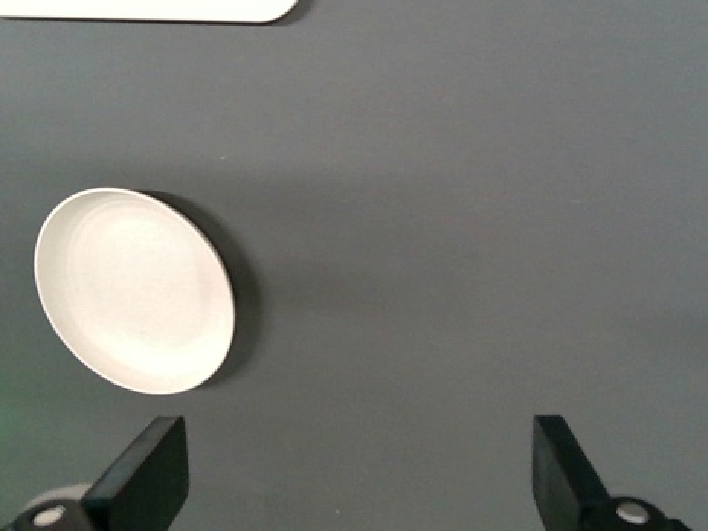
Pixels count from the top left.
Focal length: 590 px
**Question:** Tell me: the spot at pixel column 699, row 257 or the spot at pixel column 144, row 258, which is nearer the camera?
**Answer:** spot at pixel column 699, row 257

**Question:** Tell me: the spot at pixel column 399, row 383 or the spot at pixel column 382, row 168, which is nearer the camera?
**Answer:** spot at pixel column 382, row 168

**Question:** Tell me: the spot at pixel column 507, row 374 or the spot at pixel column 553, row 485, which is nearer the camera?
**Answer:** spot at pixel column 553, row 485

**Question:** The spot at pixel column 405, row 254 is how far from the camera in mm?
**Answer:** 474

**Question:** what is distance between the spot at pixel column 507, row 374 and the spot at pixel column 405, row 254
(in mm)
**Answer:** 133

